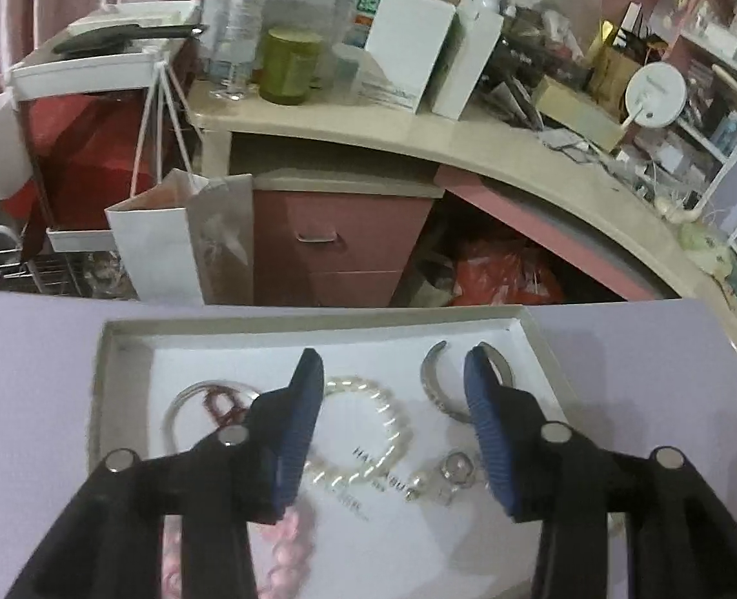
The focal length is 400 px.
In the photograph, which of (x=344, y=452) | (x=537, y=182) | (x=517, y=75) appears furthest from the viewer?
(x=517, y=75)

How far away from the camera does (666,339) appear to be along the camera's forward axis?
0.363 m

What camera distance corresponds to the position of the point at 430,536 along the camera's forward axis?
0.636 ft

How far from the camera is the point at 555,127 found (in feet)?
2.370

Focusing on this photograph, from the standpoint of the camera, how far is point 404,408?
244 millimetres

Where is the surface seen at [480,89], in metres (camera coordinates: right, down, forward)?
(0.223, -0.421, 0.697)

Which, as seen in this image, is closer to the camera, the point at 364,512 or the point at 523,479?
the point at 523,479

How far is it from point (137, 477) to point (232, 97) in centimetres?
50.4

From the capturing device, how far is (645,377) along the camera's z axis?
314mm

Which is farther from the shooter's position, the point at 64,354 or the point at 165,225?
the point at 165,225

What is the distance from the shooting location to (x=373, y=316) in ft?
0.843

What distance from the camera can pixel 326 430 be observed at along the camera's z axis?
22.2 centimetres

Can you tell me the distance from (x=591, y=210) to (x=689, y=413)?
0.364 m

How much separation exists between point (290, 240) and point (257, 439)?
576 mm

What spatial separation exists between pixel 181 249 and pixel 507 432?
0.453 metres

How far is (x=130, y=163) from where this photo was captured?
428 mm

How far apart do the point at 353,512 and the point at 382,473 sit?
3.0 centimetres

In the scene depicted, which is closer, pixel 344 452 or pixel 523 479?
pixel 523 479

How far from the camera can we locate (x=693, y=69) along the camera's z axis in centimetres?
59.5

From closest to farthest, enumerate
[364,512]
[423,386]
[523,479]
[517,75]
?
[523,479], [364,512], [423,386], [517,75]

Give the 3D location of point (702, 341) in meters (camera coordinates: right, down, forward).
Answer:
(0.433, 0.067, 0.382)

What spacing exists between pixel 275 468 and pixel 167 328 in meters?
0.175

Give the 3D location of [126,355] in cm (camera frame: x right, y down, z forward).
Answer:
(-14.7, 3.7, 20.8)
